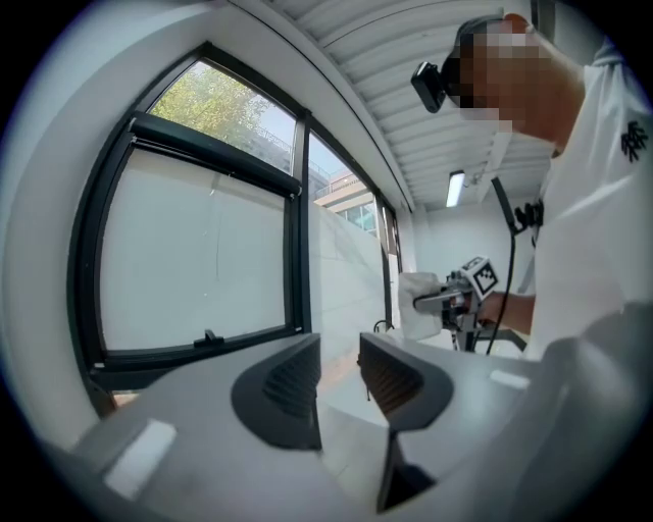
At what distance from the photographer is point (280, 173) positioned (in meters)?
0.70

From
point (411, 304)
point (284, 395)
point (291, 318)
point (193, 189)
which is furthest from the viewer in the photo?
point (291, 318)

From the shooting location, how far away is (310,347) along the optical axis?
0.10 m

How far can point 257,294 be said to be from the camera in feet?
2.12

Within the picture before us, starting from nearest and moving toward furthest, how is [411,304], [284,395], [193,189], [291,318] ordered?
[284,395]
[411,304]
[193,189]
[291,318]

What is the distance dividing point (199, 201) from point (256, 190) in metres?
0.28

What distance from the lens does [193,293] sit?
44.7 centimetres

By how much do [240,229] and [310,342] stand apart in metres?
0.67

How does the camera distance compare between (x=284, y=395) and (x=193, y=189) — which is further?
(x=193, y=189)

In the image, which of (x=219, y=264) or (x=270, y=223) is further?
(x=270, y=223)

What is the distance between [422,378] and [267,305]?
73.0 centimetres

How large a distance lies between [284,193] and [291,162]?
0.999ft

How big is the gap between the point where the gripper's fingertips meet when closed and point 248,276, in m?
0.63

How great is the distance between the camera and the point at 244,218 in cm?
63.1

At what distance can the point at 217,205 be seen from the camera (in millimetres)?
536

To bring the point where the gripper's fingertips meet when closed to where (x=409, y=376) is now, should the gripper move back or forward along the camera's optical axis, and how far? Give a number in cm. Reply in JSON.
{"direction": "back", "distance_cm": 5.2}

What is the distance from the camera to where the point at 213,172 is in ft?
1.69

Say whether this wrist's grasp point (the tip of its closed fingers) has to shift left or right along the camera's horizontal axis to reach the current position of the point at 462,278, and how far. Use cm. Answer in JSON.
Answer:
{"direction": "right", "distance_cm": 28.5}

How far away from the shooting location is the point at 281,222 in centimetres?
79.0

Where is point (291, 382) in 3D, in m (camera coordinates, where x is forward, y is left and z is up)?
(0.072, 0.022, -0.072)

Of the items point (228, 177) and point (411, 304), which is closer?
point (411, 304)

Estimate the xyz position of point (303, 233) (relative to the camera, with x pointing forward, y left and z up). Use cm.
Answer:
(79.0, 13.8, 12.3)

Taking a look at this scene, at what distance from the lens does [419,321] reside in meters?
0.30

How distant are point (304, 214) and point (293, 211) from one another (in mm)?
63

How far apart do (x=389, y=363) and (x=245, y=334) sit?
2.241 feet

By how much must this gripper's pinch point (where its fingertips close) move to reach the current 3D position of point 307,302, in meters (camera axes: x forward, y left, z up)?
(0.647, 0.121, -0.175)

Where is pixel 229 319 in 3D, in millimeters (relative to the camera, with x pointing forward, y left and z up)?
(533, 408, -252)
